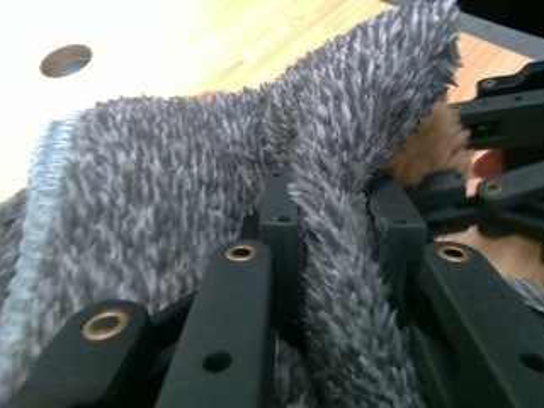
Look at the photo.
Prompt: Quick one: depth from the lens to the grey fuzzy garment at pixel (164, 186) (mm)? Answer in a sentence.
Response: Looking through the camera, the grey fuzzy garment at pixel (164, 186) is about 114 mm away.

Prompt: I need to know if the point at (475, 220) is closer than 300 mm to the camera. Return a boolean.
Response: true

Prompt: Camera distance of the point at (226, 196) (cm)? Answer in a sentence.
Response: Measured from the camera, the point at (226, 196) is 11.8 cm away.

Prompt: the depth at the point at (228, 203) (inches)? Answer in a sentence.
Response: Relative to the camera, the point at (228, 203) sits at a depth of 4.6 in.

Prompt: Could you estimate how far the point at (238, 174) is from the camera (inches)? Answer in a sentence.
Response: The z-distance from the camera to the point at (238, 174) is 4.8 in.

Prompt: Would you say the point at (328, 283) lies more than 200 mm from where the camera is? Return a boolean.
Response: false

